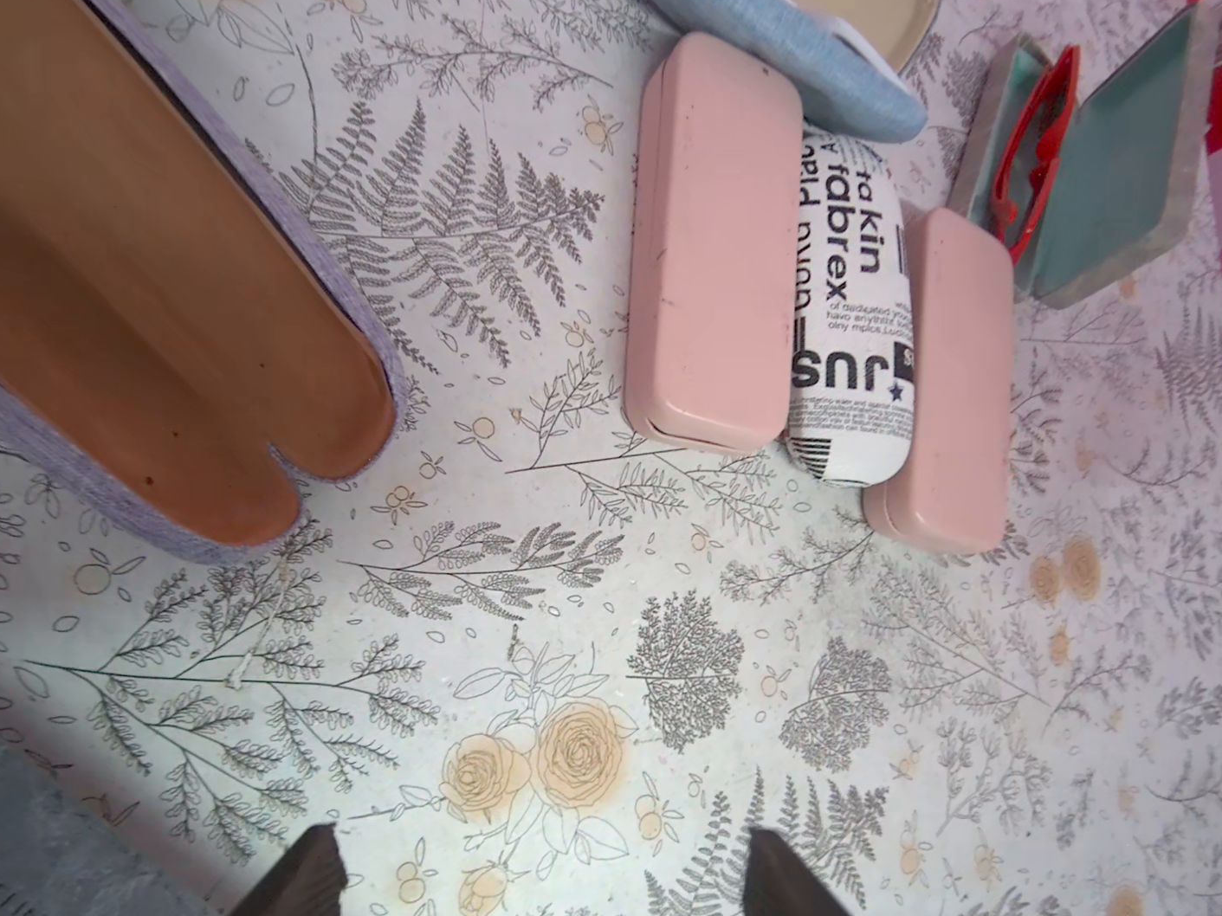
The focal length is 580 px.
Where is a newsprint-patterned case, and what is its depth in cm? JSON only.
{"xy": [854, 295], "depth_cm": 26.4}
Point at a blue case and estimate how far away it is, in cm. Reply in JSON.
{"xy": [809, 63], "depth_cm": 25.1}
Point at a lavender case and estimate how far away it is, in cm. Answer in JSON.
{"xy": [61, 278], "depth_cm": 17.4}
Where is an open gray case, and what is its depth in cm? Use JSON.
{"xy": [1114, 160], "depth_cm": 33.8}
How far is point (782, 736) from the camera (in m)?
0.27
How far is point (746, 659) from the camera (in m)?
0.27
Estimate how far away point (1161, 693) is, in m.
0.39
